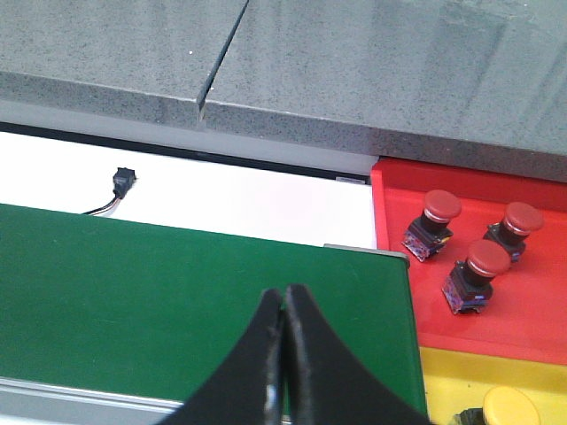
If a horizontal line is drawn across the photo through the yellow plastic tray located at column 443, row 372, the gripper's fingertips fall above it.
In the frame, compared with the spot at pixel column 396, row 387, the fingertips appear higher.
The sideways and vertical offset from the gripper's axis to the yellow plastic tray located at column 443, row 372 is 14 cm right and 20 cm down.
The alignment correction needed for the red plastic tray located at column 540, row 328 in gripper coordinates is 25 cm right and 20 cm down.
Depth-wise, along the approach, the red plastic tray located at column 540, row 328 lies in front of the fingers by 27 cm.
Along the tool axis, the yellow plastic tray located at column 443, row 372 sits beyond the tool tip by 21 cm.
